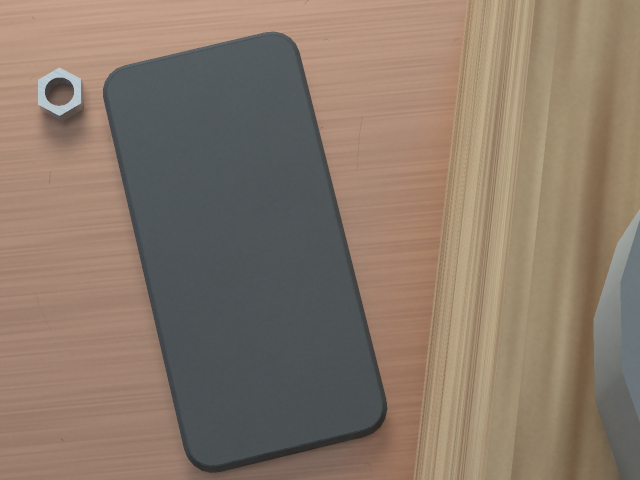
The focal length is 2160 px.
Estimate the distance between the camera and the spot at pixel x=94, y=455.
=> roughly 77.9 centimetres
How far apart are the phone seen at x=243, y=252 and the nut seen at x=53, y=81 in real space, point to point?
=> roughly 9.6 centimetres
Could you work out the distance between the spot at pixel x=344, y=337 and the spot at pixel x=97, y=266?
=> roughly 9.5 centimetres
